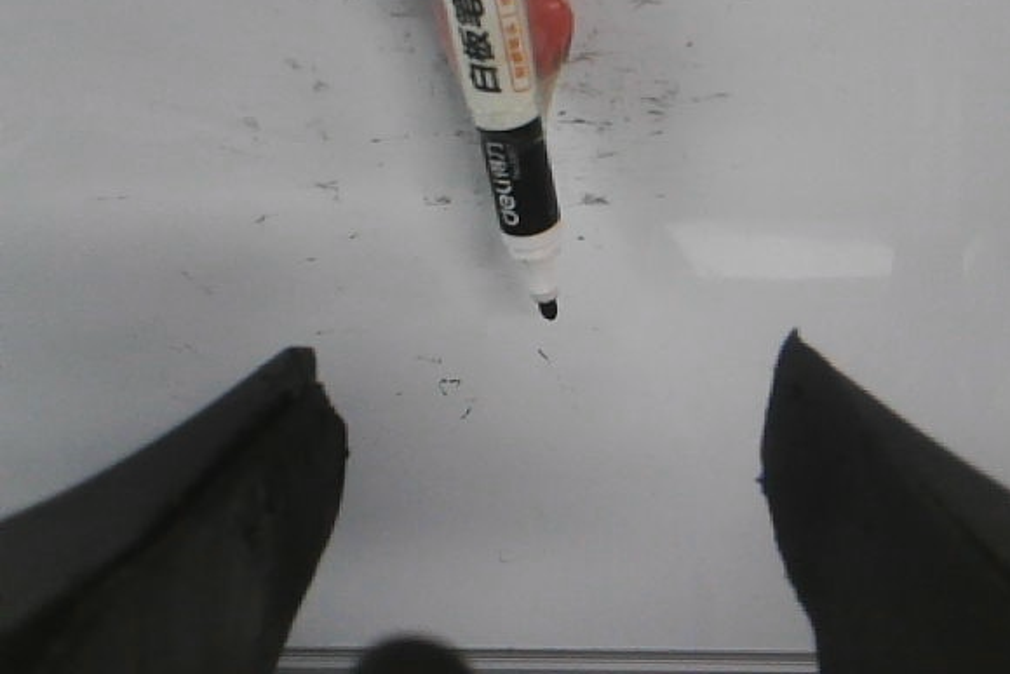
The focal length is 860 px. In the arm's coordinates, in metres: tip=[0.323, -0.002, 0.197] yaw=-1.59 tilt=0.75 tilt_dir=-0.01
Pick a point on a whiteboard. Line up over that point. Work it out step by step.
Whiteboard: at (833, 126)
Spot straight below the gripper: (543, 535)
Offset right in the image ~ 0.067 m
Offset up in the image ~ 0.088 m
Image right, in the arm's axes = (cos(yaw), sin(yaw)) = (cos(-1.59), sin(-1.59)) = (-0.019, -1.000)
Image up, in the arm's axes = (-sin(yaw), cos(yaw)) = (1.000, -0.019)
Move = offset right * image right + offset up * image up = 0.067 * (-0.019, -1.000) + 0.088 * (1.000, -0.019) = (0.087, -0.069) m
Target = tip + move = (0.323, -0.002) + (0.087, -0.069) = (0.410, -0.071) m
Distance to move = sqrt(0.087**2 + (-0.069)**2) = 0.111 m
Lined up to begin with (within 0.02 m)? 0.111 >= 0.02, so no
